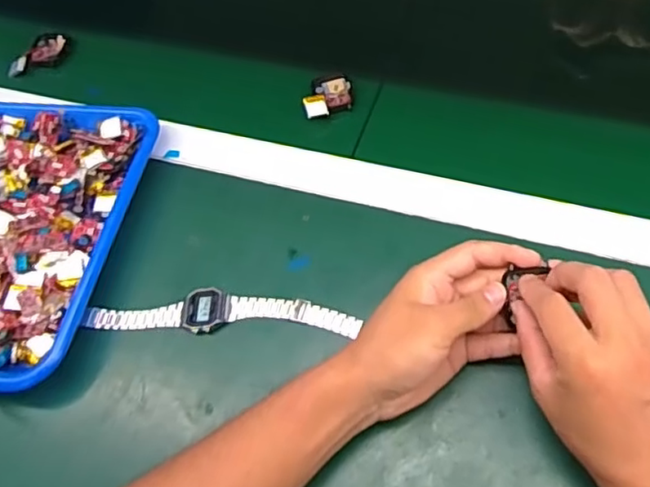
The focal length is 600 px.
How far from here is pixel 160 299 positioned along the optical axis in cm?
49.4

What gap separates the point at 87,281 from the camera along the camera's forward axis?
0.49 meters

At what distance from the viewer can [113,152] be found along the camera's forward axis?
21.31 inches

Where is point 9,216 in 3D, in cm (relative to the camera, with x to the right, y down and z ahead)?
(-25.4, -2.8, 53.7)

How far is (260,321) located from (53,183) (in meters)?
0.22

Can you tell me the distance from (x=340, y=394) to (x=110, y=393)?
0.19m

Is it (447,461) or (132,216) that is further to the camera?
(132,216)

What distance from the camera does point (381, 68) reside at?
1438 millimetres

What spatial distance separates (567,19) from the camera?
3.044 feet

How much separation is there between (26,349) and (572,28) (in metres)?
0.89

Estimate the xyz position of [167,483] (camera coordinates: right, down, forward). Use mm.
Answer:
(-85, 133, 382)

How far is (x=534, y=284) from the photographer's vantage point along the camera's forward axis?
1.170ft

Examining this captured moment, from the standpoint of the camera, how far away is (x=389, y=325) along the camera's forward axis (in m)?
0.38

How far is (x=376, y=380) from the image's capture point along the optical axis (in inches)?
14.82

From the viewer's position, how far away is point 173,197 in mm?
526

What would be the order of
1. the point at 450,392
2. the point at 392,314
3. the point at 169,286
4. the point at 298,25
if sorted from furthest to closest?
the point at 298,25 > the point at 169,286 > the point at 450,392 > the point at 392,314

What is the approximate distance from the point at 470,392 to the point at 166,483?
195mm

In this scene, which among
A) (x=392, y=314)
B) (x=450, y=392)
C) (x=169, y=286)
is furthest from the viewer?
(x=169, y=286)

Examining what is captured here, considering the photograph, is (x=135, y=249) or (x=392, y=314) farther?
(x=135, y=249)

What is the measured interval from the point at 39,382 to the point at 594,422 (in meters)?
0.37

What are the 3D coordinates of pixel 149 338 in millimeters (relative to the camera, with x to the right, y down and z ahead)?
(-126, 66, 484)

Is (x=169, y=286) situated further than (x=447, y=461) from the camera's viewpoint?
Yes
